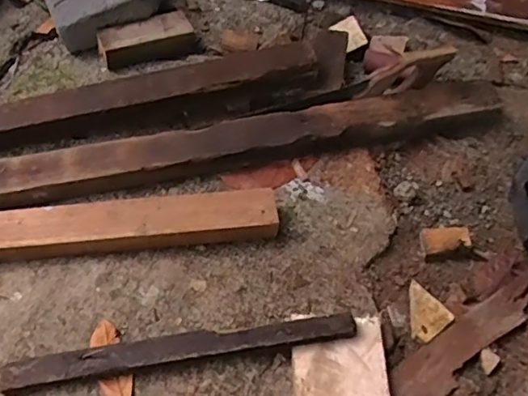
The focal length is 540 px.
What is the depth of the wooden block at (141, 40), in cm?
92.1
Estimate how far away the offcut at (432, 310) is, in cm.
65.6
